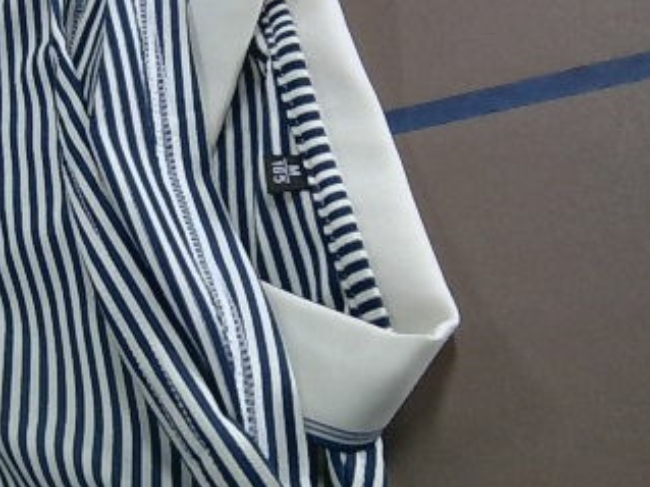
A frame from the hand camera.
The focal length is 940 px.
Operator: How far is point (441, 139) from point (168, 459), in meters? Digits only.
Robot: 0.141
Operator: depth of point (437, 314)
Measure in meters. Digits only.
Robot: 0.293
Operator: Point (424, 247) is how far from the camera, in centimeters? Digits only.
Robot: 30.6
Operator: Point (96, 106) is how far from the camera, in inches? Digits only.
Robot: 13.5
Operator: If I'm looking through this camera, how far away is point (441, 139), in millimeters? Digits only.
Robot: 329
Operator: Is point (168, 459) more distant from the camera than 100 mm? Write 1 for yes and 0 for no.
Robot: 1
